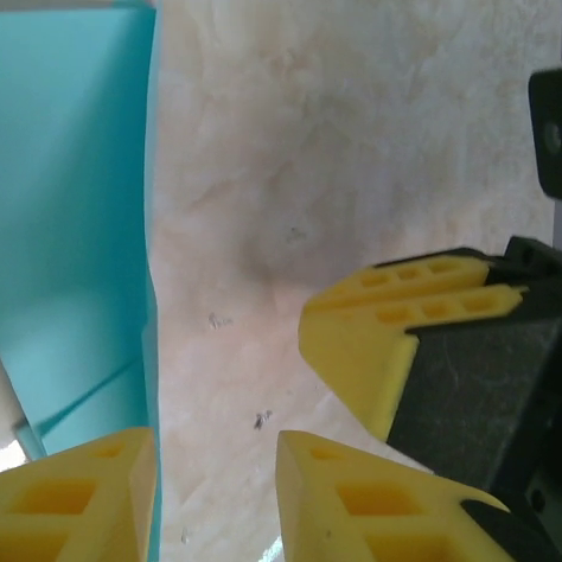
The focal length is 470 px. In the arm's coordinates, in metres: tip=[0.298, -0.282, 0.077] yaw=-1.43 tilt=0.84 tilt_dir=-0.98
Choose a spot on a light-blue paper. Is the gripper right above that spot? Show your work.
Light-blue paper: pixel (24, 110)
Going straight down, the gripper lands at: (69, 379)
Error right in the picture ≈ -0.011 m
Error up in the picture ≈ 0.074 m
Picture right, in the arm's axes = (cos(yaw), sin(yaw)) = (cos(-1.43), sin(-1.43)) = (0.140, -0.990)
Picture up, in the arm's axes = (-sin(yaw), cos(yaw)) = (0.990, 0.140)
Move = error right * picture right + error up * picture up = -0.011 * (0.140, -0.990) + 0.074 * (0.990, 0.140) = (0.072, 0.021) m
Goal = tip + move = (0.298, -0.282) + (0.072, 0.021) = (0.370, -0.261) m
Distance to move = sqrt(0.072^2 + 0.021^2) = 0.075 m
Lined up (within 0.02 m)? 0.075 >= 0.02, so no
